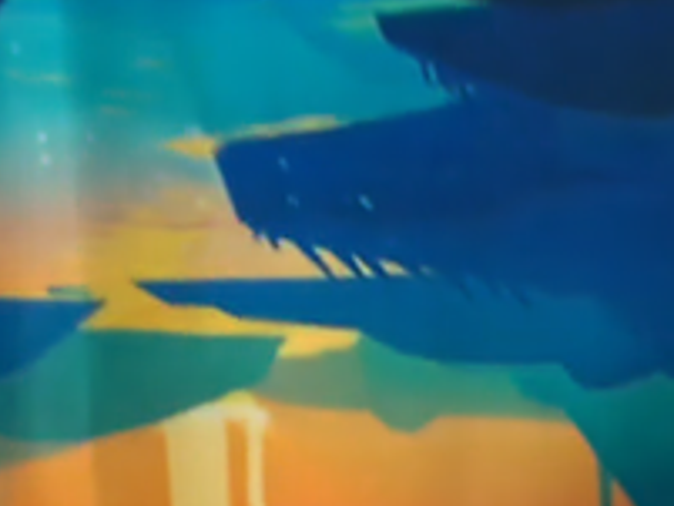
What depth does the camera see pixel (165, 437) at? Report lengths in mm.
~311 millimetres
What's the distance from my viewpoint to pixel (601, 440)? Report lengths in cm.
~30.3 centimetres
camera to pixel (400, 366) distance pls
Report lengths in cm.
~30.8 centimetres
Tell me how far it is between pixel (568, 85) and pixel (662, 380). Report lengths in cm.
~6.3 centimetres
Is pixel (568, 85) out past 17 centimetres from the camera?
yes
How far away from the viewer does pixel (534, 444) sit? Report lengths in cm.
~30.5 centimetres
